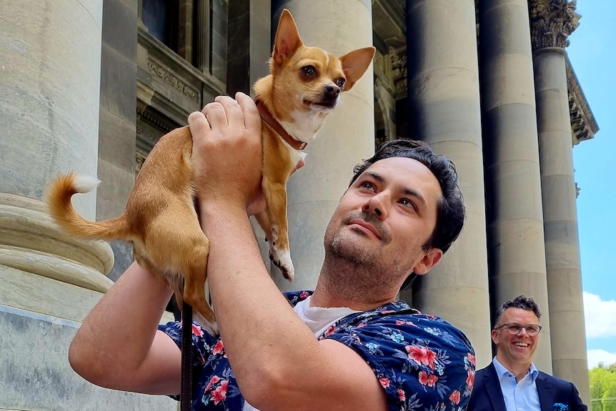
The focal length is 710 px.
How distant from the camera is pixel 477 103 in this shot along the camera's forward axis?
13.4 meters

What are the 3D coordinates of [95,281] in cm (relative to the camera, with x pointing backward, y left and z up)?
(-461, 138, -50)

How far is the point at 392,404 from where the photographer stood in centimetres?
203

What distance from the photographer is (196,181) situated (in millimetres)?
2316

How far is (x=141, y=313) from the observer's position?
2410 mm

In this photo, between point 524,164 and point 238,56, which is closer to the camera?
point 238,56

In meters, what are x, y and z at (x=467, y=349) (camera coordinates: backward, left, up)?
(-2.36, -0.53, -0.48)

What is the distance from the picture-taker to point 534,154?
58.9ft

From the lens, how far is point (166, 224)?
225 cm

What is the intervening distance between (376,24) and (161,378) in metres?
20.1

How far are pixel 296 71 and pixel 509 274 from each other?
15.5 meters

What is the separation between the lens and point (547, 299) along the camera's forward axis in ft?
63.0

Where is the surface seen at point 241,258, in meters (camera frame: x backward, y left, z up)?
(-2.09, 0.19, -0.16)

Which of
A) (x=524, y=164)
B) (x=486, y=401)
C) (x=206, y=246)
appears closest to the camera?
(x=206, y=246)

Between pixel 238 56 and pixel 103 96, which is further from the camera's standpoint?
pixel 238 56

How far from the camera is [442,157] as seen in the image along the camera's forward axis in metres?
2.97

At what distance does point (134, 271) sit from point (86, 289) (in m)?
2.23

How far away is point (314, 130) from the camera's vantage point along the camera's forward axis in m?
2.99

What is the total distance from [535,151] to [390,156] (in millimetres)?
16028

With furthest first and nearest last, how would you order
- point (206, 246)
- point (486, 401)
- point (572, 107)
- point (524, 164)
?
point (572, 107)
point (524, 164)
point (486, 401)
point (206, 246)

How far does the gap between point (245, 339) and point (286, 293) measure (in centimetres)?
116

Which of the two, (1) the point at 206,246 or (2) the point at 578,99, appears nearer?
(1) the point at 206,246

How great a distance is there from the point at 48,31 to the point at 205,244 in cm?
303
